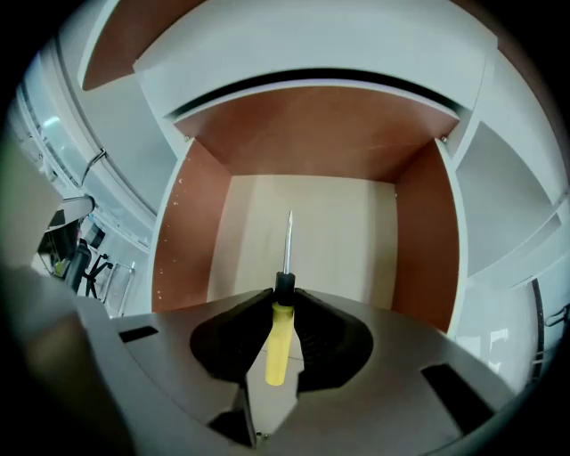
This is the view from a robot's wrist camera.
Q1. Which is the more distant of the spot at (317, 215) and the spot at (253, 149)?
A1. the spot at (317, 215)

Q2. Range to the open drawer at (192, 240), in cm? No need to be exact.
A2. 16cm

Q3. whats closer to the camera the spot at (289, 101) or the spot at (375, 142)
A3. the spot at (289, 101)

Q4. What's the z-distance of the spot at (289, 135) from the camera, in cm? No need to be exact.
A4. 13cm

